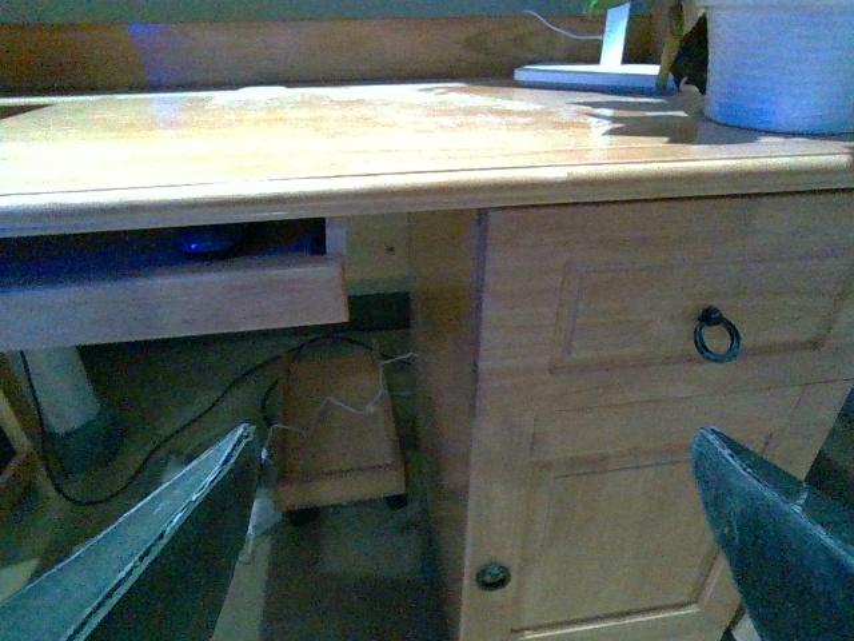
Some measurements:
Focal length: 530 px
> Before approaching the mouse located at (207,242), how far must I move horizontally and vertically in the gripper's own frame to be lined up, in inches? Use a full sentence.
It's 6.3 in to the left and 2.4 in down in the gripper's frame.
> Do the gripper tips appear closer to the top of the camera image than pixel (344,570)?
Yes.
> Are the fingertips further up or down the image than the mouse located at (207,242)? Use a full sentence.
In the image, the fingertips appear further down.
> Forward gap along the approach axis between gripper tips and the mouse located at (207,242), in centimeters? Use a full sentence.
Along the tool axis, the mouse located at (207,242) sits beyond the tool tip by 26.5 cm.
